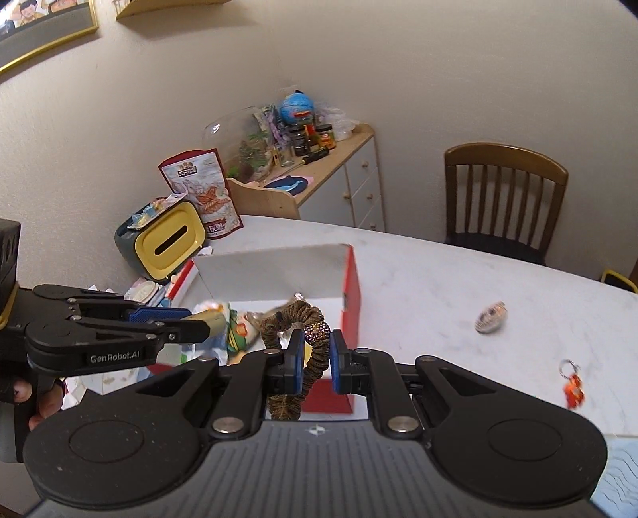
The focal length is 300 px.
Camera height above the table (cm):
36.9
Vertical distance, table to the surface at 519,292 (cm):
0.0
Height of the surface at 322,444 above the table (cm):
31.1
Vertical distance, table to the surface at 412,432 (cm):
30.5
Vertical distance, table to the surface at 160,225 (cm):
13.0
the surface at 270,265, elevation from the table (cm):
8.0
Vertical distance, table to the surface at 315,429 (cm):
30.9
